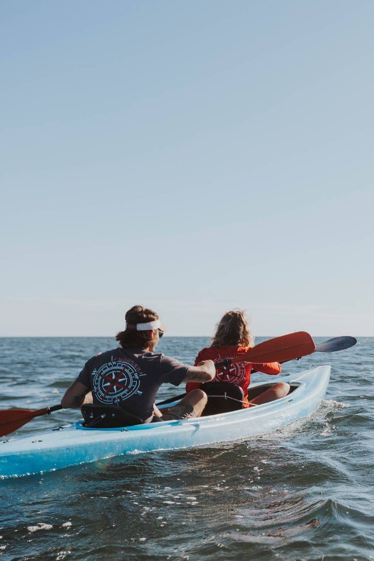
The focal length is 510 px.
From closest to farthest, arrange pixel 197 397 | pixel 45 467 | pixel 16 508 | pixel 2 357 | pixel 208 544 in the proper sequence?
pixel 208 544
pixel 16 508
pixel 45 467
pixel 197 397
pixel 2 357

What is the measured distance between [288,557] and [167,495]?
4.15 ft

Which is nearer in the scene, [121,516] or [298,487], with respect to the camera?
[121,516]

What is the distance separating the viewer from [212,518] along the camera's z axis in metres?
3.30

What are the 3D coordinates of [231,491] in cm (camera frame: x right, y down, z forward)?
(33, 159, 386)

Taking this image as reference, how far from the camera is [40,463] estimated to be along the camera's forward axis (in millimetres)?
4207

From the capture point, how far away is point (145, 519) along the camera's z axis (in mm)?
3311

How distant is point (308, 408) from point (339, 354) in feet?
49.5

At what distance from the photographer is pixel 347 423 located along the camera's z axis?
632 cm

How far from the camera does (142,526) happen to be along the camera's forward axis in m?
3.21

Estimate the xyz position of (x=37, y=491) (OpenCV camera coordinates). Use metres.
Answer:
(-1.13, 1.59, 3.87)

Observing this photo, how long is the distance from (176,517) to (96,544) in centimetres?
60

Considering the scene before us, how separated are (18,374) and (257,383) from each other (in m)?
8.04

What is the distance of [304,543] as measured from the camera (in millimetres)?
2900

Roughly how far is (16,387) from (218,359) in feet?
21.7

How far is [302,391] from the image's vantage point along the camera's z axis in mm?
7184

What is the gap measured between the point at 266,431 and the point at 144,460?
5.83 ft

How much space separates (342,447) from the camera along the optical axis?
16.9 ft

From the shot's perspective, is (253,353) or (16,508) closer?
(16,508)

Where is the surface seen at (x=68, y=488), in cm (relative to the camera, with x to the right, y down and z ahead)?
(-91, 159, 394)

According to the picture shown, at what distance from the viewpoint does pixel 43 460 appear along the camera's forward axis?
4230mm

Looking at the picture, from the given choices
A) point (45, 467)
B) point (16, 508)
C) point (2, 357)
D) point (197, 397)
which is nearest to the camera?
point (16, 508)

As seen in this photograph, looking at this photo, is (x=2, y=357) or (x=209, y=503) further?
(x=2, y=357)
